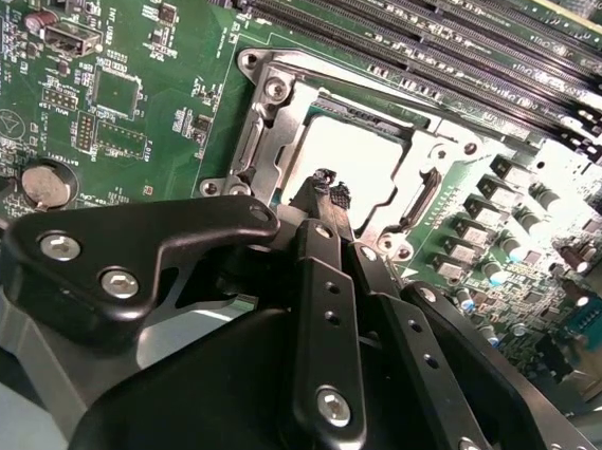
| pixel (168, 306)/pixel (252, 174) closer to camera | Pixel (168, 306). |
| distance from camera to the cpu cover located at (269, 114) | 160 millimetres. |
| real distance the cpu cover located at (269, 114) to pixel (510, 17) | 91 millimetres. |
